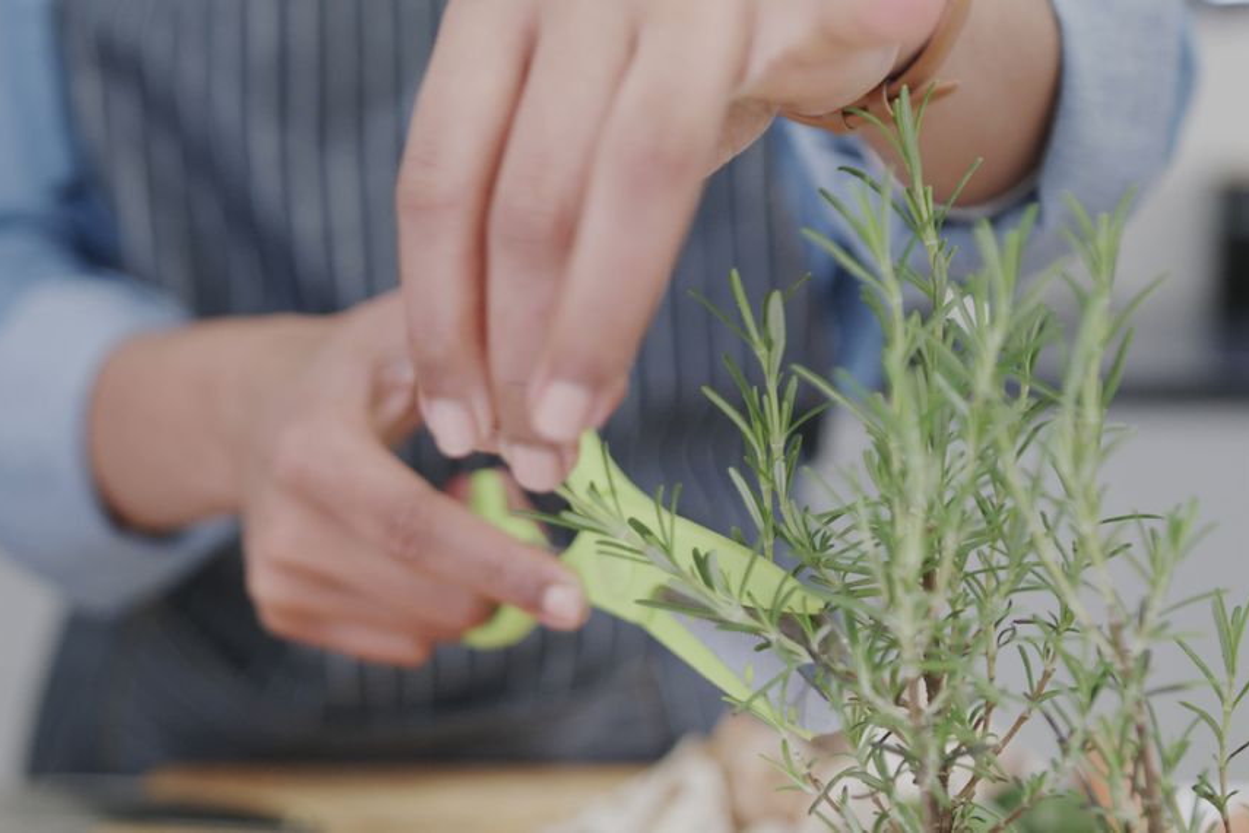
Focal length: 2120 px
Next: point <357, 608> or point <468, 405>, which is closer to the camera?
I'd say point <468, 405>.
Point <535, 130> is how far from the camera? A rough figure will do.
0.70 meters, roughly.
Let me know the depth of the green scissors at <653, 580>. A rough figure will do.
Maybe 0.78 meters.
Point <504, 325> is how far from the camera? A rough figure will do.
About 0.71 meters.
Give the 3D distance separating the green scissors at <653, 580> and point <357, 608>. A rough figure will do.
The distance is about 0.41 meters.
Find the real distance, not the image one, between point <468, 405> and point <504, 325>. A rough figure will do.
Looks like 0.04 meters.
